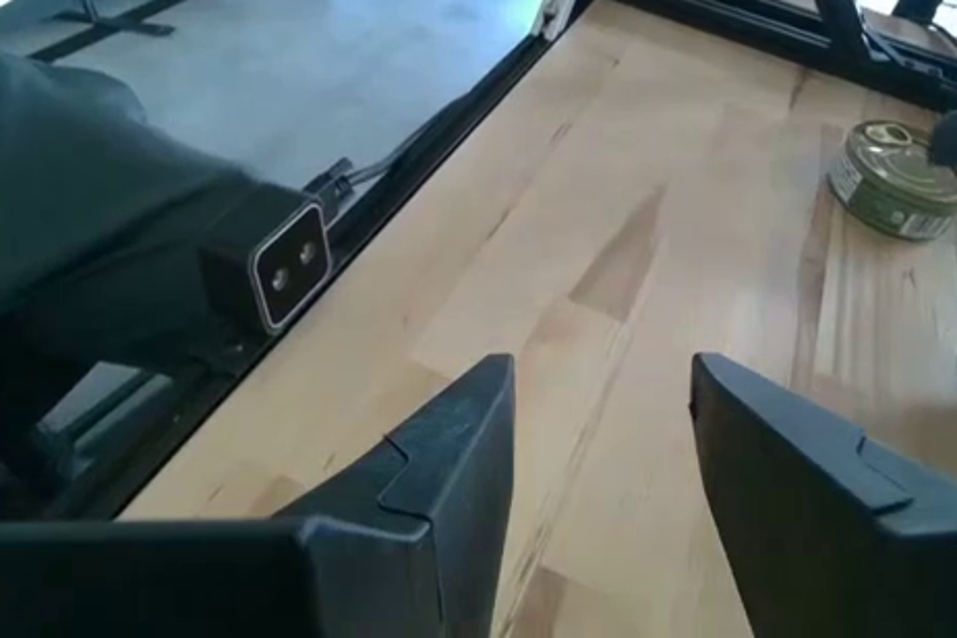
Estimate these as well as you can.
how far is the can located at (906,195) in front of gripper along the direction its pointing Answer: ~11.6in
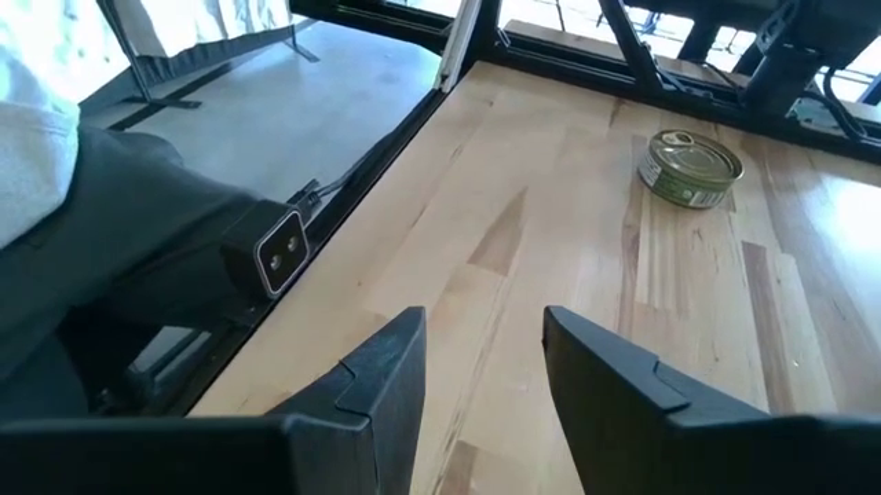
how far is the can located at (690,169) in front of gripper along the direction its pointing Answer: ~12.0in
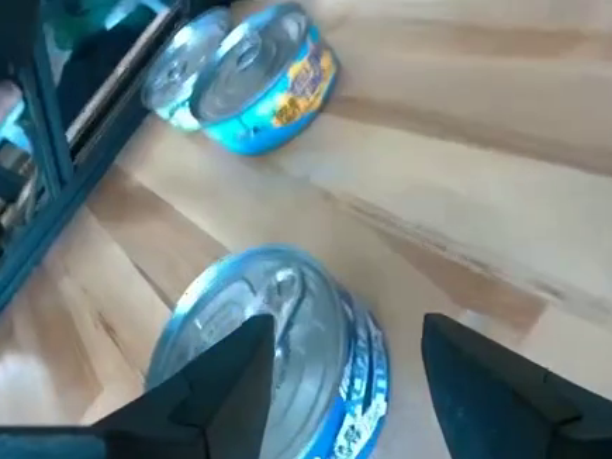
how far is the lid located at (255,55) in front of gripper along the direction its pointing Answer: ~7.0in
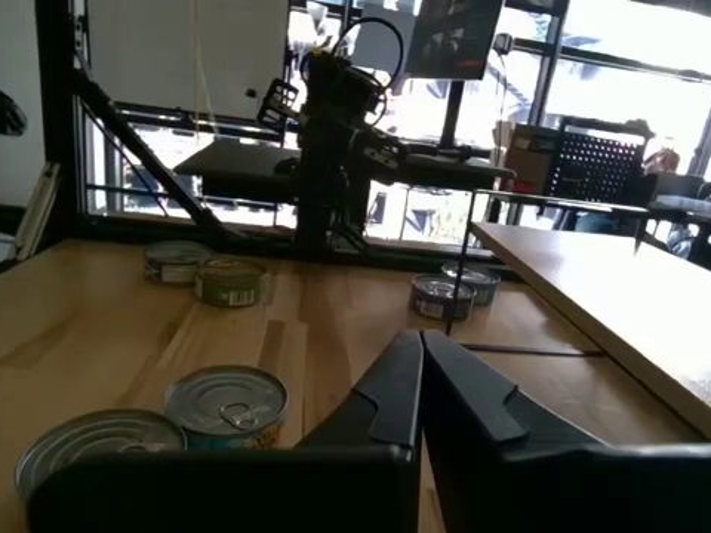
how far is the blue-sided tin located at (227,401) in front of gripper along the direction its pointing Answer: ~7.4in
